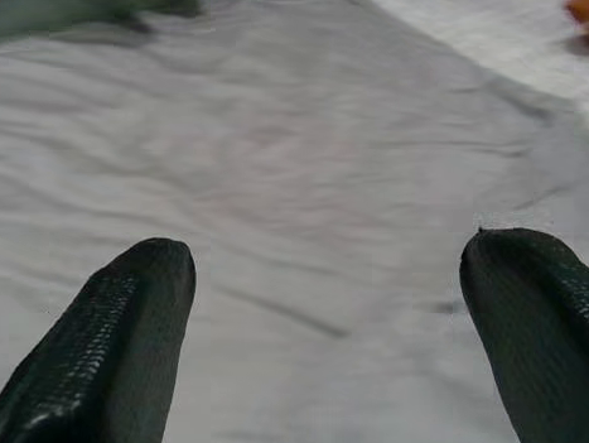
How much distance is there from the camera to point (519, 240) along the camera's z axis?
3.35 inches

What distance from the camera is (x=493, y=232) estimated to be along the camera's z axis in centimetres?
9.4

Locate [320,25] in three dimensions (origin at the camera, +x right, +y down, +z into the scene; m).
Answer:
(0.045, -0.328, 0.849)

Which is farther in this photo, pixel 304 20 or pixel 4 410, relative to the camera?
pixel 304 20

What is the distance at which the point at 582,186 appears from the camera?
0.520 metres

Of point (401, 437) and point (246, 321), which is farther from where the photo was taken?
point (246, 321)

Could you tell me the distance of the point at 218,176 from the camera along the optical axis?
569 mm

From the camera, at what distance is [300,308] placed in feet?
1.401

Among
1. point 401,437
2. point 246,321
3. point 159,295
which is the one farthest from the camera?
point 246,321

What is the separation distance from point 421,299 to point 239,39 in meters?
0.580

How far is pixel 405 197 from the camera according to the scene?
53.9cm

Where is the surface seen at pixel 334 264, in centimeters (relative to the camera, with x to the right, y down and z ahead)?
(3.7, 3.9, 46.6)

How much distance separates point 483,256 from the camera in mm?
94

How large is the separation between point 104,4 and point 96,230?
1.766ft

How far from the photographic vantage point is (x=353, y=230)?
50.4 centimetres

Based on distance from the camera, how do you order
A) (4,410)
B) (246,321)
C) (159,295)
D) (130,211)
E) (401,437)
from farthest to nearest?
1. (130,211)
2. (246,321)
3. (401,437)
4. (159,295)
5. (4,410)

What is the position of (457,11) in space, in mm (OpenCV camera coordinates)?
(301, -388, 932)

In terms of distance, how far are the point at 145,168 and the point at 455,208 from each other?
34.0cm

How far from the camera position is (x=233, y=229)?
0.505 metres

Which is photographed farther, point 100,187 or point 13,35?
point 13,35

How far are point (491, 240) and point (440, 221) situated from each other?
42.5 centimetres

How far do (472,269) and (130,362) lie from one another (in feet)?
0.215

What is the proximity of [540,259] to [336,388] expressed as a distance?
0.270m
